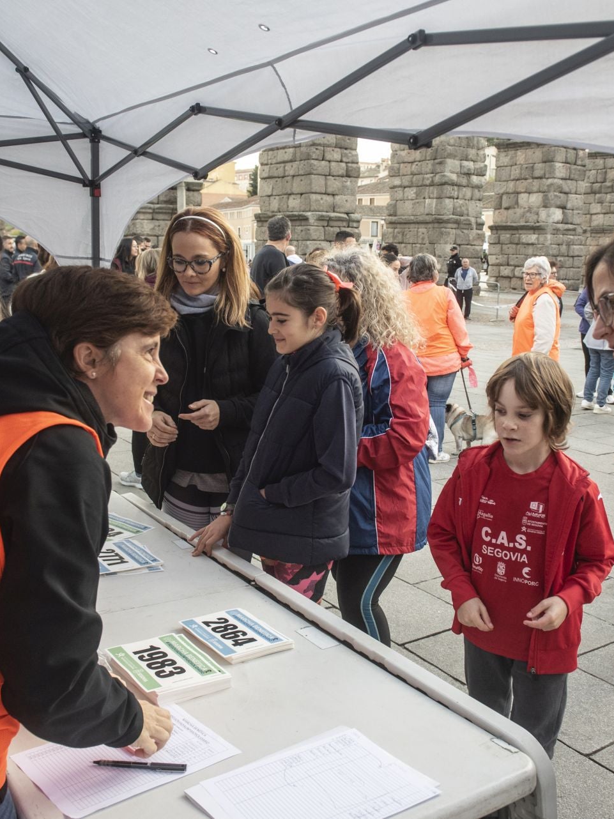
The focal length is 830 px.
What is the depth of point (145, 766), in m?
1.59
